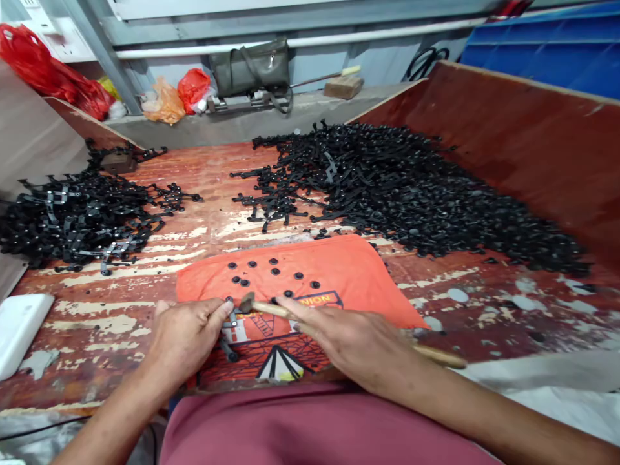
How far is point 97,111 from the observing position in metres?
0.414

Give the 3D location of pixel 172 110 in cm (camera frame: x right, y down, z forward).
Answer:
(-38.2, -45.9, 47.8)

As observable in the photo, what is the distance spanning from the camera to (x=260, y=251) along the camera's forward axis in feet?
1.197

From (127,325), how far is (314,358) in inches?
11.48

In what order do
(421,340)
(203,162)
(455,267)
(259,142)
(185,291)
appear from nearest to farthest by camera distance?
(185,291) → (421,340) → (455,267) → (203,162) → (259,142)

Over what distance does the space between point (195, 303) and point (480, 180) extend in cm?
73.0

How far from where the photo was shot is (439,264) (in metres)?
0.444

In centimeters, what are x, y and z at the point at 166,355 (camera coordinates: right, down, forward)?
(-14.6, 17.0, 17.6)

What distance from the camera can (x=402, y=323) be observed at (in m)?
0.331

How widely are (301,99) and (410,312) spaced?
2.554 feet

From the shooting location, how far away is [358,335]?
8.75 inches

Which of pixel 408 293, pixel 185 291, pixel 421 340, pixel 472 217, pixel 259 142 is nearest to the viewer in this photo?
pixel 185 291

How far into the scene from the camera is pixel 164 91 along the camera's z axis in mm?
436

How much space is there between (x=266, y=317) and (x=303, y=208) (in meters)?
0.306

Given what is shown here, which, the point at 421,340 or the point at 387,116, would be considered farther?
the point at 387,116

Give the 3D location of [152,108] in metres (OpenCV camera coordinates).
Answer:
(-0.436, -0.470, 0.462)

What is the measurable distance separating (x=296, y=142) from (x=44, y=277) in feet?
2.569

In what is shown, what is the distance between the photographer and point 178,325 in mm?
197

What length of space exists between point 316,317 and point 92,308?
0.376 metres

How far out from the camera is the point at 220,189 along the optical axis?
484 millimetres

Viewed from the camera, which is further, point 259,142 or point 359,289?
point 259,142

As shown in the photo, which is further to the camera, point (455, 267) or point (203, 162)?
point (203, 162)

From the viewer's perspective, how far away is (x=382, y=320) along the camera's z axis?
259 mm
